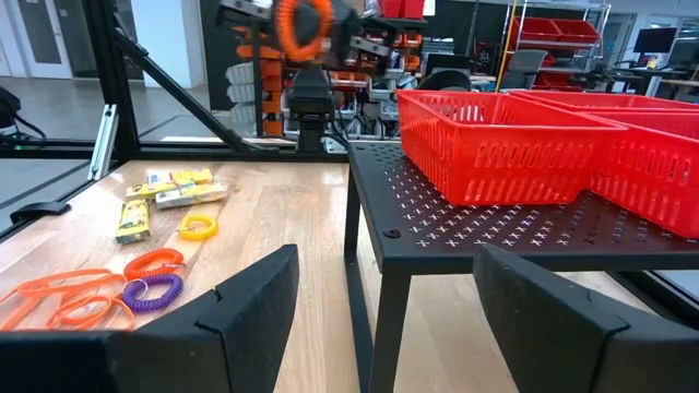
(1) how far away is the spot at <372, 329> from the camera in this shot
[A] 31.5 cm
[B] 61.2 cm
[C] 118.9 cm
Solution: A
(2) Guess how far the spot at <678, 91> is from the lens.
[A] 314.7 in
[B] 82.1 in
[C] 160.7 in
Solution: C
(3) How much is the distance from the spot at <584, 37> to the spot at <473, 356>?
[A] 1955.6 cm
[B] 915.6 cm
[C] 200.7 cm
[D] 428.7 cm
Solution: D
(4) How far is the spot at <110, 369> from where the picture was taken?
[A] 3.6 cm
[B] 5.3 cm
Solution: A
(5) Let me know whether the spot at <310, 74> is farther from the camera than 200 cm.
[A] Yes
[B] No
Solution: B
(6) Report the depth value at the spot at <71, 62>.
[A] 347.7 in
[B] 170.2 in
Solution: B
